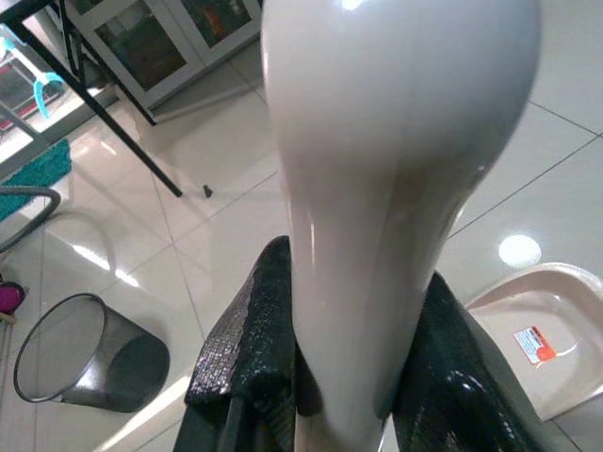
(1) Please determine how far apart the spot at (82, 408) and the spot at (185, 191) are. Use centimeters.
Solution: 72.0 cm
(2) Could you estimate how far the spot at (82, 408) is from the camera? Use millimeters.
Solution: 1029 mm
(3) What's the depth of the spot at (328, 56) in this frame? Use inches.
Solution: 2.1 in
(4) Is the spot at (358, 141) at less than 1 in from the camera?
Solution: no
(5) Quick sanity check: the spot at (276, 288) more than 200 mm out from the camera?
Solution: no
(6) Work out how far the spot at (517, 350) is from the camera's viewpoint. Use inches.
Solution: 28.9 in
